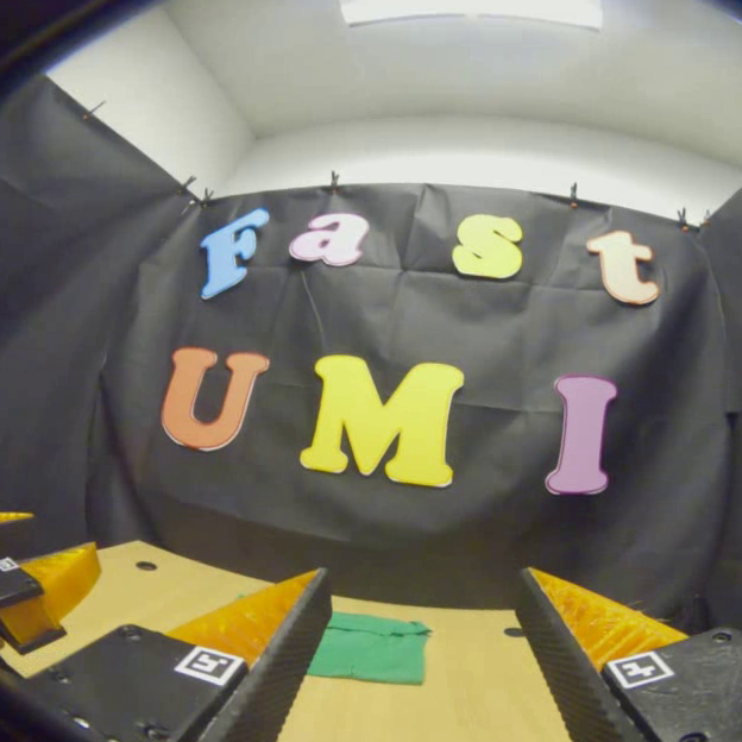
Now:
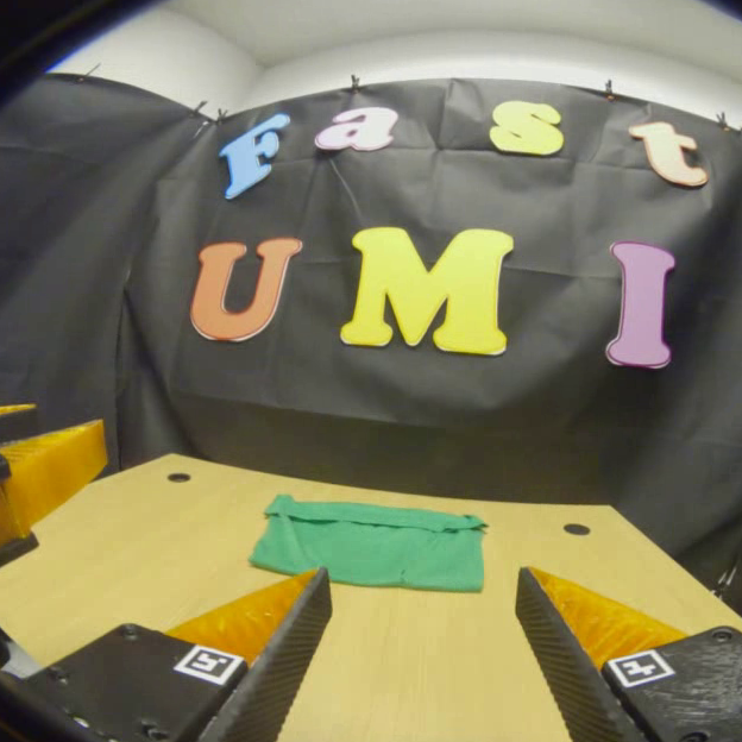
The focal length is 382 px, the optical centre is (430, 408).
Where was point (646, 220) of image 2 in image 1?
[593, 346]
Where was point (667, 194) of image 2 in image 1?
[617, 315]
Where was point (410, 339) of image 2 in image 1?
[364, 468]
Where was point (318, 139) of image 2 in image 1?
[292, 247]
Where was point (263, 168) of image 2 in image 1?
[239, 270]
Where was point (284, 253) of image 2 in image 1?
[252, 370]
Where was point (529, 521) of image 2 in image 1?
[472, 625]
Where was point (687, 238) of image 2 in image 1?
[633, 361]
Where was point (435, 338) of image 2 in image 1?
[387, 469]
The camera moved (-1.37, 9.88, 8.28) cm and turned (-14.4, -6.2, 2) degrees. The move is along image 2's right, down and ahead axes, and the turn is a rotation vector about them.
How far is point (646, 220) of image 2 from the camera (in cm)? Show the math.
Same point in image 1: (593, 346)
Lens distortion: too large to triangulate
Depth by eye ≈ 68.7 cm
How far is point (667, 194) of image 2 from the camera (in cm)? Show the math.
Same point in image 1: (617, 315)
Lens distortion: too large to triangulate
Depth by eye ≈ 67.3 cm
